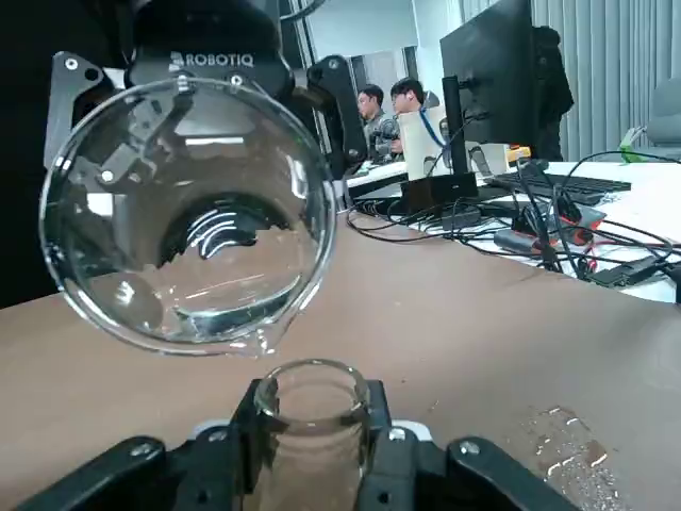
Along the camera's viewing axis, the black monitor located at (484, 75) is 41.1 inches out.
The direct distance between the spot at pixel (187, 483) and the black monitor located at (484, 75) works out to 45.5 inches.
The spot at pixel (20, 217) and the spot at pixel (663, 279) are 54.4 inches apart.
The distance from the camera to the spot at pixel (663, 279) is 20.2 inches.
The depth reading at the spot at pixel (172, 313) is 8.4 inches.
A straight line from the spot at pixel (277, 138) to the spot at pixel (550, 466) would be 11.3 inches long.
